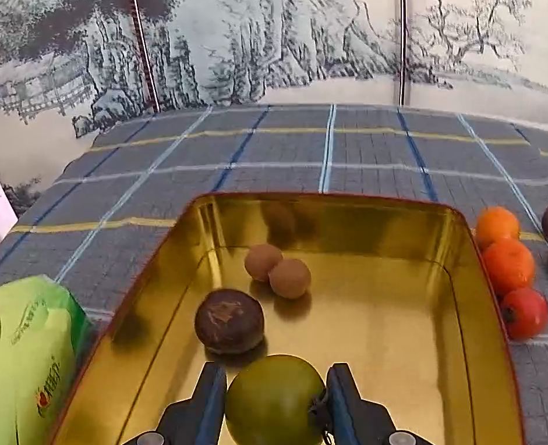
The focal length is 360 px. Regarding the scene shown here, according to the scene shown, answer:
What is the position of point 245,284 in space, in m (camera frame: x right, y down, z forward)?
(-0.019, 0.040, 0.231)

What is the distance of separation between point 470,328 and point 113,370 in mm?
182

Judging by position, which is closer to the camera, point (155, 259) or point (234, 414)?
point (234, 414)

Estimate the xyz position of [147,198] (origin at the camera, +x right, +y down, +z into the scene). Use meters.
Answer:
(-0.128, -0.027, 0.348)

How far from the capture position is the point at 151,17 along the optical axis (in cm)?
56.6

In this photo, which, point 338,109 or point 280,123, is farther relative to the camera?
point 338,109

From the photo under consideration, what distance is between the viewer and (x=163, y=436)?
0.070m

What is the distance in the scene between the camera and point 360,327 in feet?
0.639

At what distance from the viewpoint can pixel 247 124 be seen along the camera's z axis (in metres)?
0.503

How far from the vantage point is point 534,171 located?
0.352 meters

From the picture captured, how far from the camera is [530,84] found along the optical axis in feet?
1.920

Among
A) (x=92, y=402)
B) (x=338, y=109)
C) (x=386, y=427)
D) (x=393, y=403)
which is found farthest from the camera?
(x=338, y=109)

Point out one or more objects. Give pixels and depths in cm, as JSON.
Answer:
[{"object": "gold tin", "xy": [472, 353], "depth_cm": 15.6}, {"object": "small red tomato", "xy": [525, 313], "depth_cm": 16.1}, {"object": "dark brown fruit", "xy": [229, 322], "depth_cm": 18.0}, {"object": "green tomato", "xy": [274, 411], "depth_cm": 9.8}, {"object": "painted folding screen", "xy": [280, 3], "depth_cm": 56.7}]

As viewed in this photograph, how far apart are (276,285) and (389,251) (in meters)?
0.084

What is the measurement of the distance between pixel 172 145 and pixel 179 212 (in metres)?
0.186

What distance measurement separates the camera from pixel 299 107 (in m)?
0.558

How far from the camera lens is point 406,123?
474 mm

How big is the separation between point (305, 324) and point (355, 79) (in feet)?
1.911
